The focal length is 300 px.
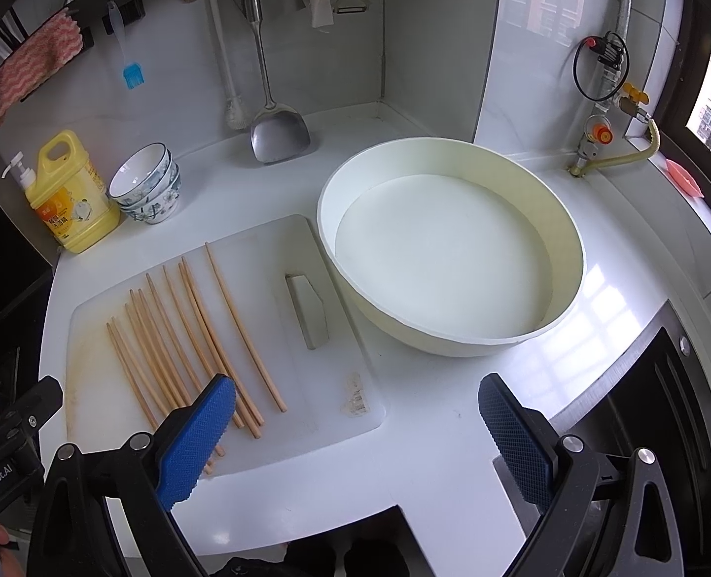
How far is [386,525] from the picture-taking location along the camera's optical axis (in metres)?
0.205

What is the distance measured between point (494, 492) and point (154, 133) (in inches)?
27.59

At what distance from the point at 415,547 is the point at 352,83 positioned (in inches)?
27.51

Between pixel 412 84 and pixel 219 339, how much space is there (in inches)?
19.49

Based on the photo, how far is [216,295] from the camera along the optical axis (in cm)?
32.3

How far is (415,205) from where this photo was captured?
0.372 metres

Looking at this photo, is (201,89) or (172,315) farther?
(201,89)

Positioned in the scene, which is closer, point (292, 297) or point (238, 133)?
point (292, 297)

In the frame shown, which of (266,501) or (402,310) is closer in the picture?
(266,501)

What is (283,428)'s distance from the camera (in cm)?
24.5

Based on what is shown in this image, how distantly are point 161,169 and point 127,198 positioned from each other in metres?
0.067

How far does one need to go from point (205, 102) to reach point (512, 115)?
497 mm

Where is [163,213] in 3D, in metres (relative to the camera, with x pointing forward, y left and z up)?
(0.403, 0.305, 0.123)

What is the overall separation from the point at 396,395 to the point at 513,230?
256 mm

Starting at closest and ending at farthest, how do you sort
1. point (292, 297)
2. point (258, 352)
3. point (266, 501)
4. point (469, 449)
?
point (266, 501) < point (469, 449) < point (258, 352) < point (292, 297)

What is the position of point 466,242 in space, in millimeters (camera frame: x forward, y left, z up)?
(338, -131, 55)

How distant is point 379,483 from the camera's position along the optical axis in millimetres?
223

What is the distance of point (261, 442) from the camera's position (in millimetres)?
238

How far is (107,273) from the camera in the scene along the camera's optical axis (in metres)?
0.369

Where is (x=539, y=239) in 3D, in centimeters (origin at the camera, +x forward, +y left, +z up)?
(34.2, -24.1, 6.7)

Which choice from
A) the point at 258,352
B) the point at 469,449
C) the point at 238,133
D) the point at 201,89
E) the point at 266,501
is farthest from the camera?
the point at 238,133

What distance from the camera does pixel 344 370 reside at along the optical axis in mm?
276

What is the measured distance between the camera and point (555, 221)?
317 mm
